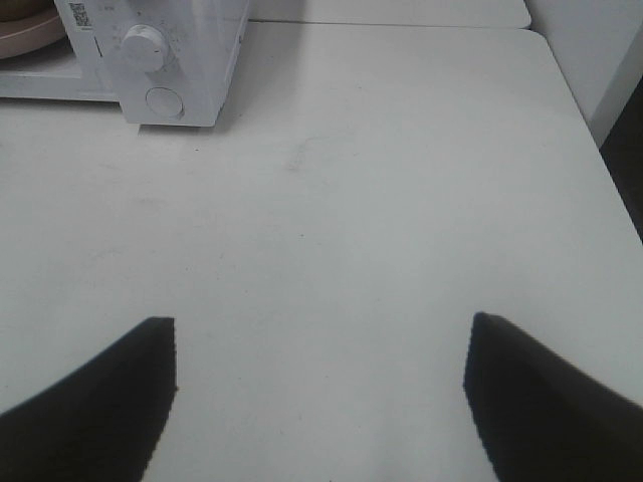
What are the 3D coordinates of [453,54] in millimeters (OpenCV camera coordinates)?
(168, -212, 642)

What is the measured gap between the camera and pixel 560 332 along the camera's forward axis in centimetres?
39.5

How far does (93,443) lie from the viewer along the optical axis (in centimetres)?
7.9

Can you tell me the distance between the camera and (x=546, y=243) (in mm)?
451

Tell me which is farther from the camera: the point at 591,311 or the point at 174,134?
the point at 174,134

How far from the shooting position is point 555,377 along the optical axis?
8.8 centimetres

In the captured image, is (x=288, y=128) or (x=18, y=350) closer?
(x=18, y=350)

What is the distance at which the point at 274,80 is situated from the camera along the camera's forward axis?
1.965 ft

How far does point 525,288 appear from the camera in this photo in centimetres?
42.0

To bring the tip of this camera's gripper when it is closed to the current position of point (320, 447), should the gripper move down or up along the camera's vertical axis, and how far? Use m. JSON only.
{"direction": "down", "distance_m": 0.120}

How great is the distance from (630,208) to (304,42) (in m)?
0.425

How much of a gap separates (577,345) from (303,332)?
20.9 cm

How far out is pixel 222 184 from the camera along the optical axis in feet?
1.611

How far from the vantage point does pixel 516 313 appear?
1.326 feet

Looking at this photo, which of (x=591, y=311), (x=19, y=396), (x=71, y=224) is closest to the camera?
(x=19, y=396)

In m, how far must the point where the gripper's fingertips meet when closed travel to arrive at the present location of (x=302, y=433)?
0.250

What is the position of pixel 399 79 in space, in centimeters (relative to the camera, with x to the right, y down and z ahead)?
(9.4, -17.0, 60.5)

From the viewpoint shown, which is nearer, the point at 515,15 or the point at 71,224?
the point at 71,224

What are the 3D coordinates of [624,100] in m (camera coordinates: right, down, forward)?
(0.330, -0.131, 0.551)

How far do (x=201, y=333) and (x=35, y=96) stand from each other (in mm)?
329

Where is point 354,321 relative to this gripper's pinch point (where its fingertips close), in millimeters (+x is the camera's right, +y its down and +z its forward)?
(26, 48, 277)

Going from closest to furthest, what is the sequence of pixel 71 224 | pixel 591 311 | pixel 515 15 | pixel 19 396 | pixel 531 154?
pixel 19 396, pixel 591 311, pixel 71 224, pixel 531 154, pixel 515 15

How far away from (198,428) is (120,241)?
185mm

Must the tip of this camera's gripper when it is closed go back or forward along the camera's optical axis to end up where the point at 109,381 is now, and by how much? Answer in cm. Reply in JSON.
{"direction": "back", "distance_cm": 3.4}

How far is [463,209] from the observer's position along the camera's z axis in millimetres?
475

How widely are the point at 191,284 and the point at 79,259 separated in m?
0.102

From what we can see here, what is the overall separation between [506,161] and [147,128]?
1.251 feet
